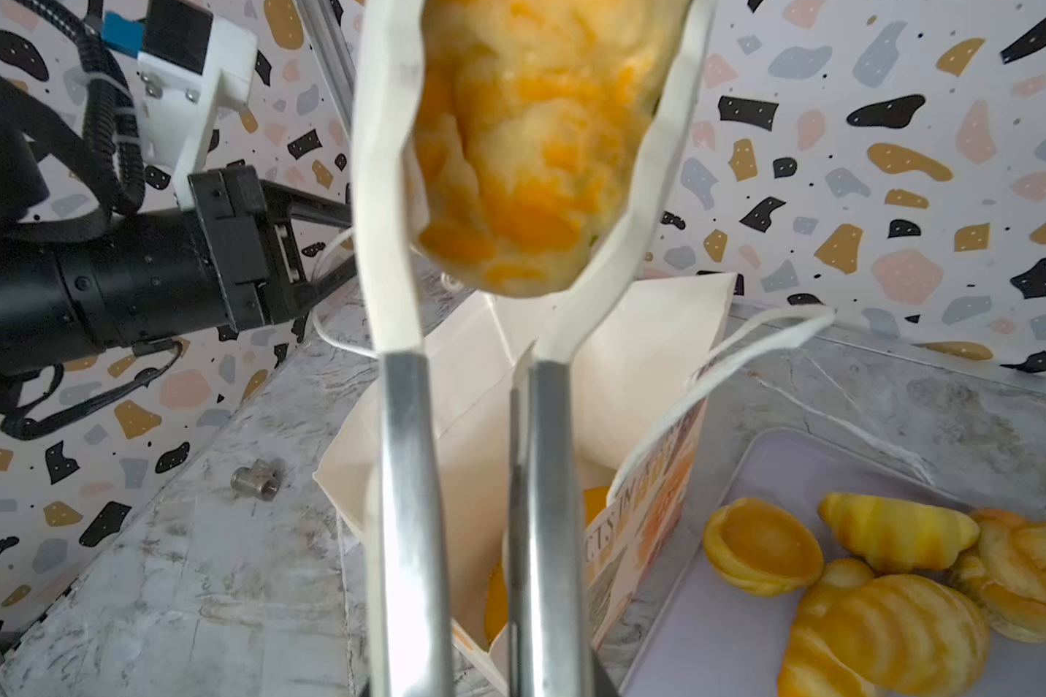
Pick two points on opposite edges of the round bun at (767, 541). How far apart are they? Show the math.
Actual span: about 7.2 cm
Edge pixels: (743, 590), (783, 510)
Span in the image = sqrt((783 - 743)^2 + (590 - 510)^2) = 89 px
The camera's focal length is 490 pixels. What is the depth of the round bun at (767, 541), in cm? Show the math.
Depth = focal length * actual span / span in the image = 490 * 7.2 / 89 = 39.6 cm
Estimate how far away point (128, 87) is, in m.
0.222
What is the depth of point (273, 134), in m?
0.657
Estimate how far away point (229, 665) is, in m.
0.451
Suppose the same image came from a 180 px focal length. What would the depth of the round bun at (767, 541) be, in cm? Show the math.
Depth = focal length * actual span / span in the image = 180 * 7.2 / 89 = 14.6 cm
